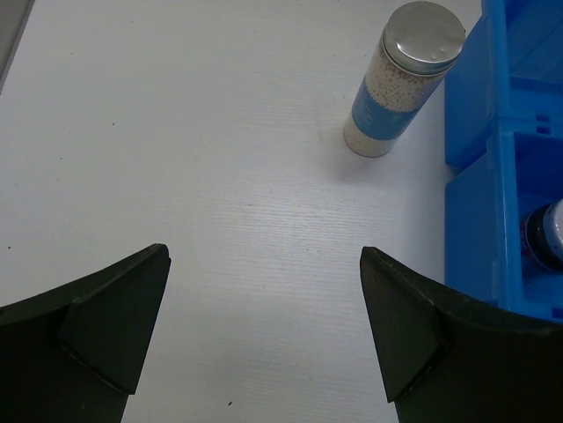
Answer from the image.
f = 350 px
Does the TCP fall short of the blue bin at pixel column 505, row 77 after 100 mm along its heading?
Yes.
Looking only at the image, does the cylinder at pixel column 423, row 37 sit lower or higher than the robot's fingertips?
Higher.
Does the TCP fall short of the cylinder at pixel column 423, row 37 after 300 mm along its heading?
No.
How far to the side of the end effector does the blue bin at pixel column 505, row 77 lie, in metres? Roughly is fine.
Right by 0.20 m.
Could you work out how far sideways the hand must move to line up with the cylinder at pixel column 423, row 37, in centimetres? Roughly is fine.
Right by 11 cm.
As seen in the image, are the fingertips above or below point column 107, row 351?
Above.
